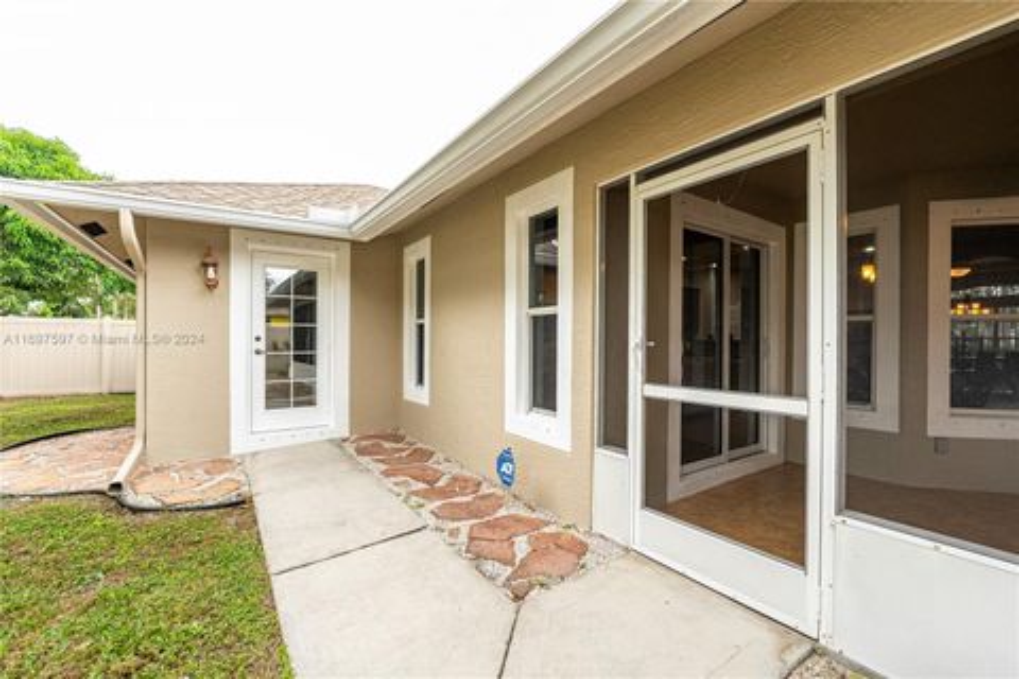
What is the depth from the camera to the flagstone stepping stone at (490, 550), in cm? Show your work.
Edge pixels: (466, 551), (514, 553)
Physical size parallel to the image plane ≈ 28.9 cm
Size in pixels = √((514 - 466)² + (553 - 551)²) = 48 px
Focal length ≈ 420 px
Distance = focal length · physical size / size in pixels = 420 · 28.9 / 48 = 252.9 cm
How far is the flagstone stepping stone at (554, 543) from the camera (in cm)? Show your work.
Edge pixels: (529, 538), (588, 545)
Physical size parallel to the image plane ≈ 37.4 cm
Size in pixels = √((588 - 529)² + (545 - 538)²) = 59 px
Distance = focal length · physical size / size in pixels = 420 · 37.4 / 59 = 266.2 cm
